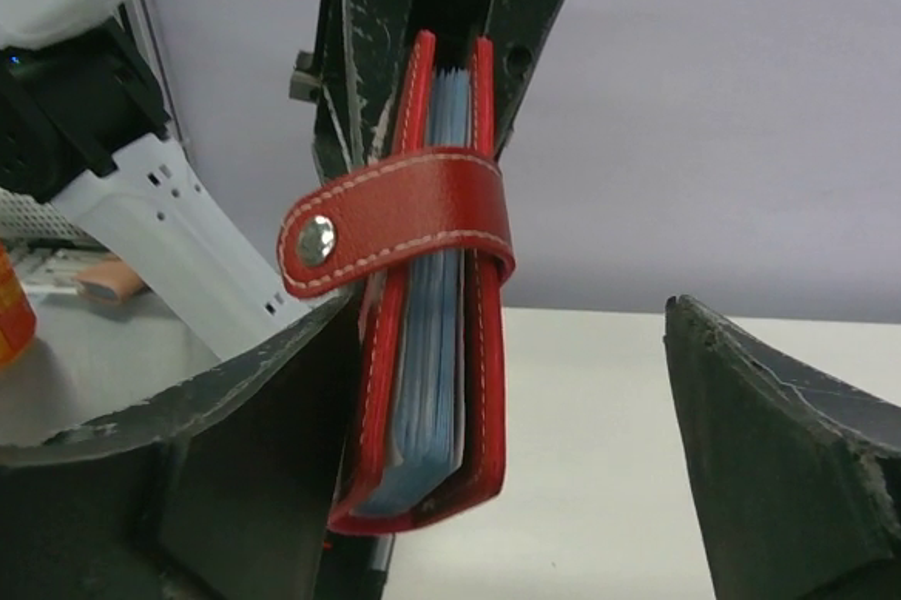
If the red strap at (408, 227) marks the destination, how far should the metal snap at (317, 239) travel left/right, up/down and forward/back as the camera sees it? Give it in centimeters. 1.8 cm right, then 0.2 cm up, then 0.5 cm back
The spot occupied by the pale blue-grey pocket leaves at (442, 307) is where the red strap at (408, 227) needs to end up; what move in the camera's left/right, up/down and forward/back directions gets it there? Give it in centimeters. 0.6 cm right, then 1.4 cm down, then 0.2 cm forward
